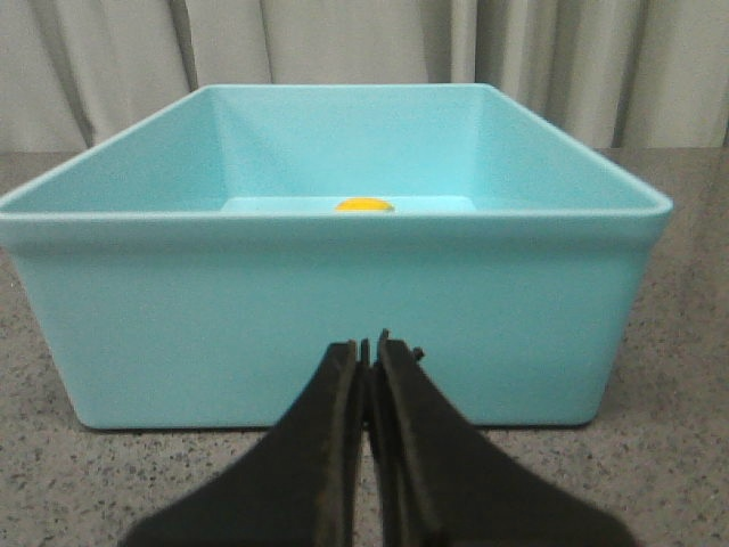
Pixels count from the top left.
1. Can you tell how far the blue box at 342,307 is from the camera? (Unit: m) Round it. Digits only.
0.20
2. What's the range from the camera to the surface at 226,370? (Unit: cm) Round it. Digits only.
22
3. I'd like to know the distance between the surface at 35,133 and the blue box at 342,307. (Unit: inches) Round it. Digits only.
24
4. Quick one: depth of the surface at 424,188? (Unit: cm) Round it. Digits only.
50
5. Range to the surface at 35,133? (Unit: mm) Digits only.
666
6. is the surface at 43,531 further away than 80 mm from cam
yes
